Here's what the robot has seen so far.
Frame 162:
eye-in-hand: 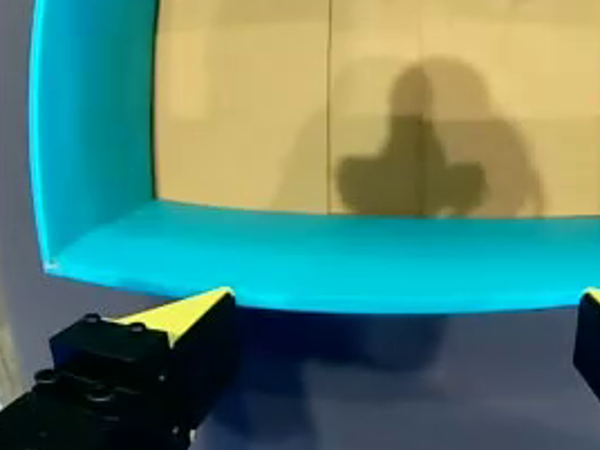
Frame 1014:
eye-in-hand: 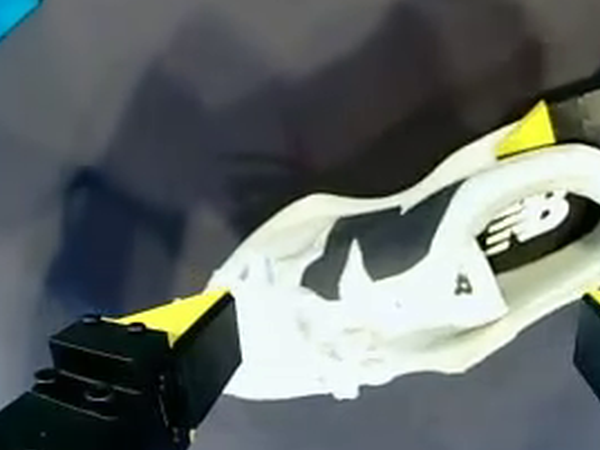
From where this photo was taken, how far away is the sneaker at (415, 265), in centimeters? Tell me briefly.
21.8 cm.
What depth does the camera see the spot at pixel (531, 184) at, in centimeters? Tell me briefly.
Estimated at 20.5 cm.
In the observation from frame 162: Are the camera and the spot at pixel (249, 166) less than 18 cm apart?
No.
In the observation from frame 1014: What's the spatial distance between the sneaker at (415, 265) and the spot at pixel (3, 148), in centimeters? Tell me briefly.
My estimate is 34.1 cm.
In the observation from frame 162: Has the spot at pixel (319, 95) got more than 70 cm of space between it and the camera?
No.
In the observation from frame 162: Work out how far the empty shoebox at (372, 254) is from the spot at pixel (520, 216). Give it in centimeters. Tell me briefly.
About 12.8 cm, straight-line.
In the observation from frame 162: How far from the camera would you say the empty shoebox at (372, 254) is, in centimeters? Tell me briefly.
The depth is 26.8 cm.
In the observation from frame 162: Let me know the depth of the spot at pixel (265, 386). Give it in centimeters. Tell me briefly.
The spot at pixel (265, 386) sits about 40.0 cm away.
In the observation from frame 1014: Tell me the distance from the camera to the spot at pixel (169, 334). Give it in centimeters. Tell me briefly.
Depth: 9.8 cm.
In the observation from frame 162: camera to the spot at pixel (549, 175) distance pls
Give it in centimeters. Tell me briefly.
I'd say 30.6 cm.
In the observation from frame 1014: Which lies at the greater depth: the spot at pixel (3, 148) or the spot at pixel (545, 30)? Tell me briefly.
The spot at pixel (3, 148) is the farther one.
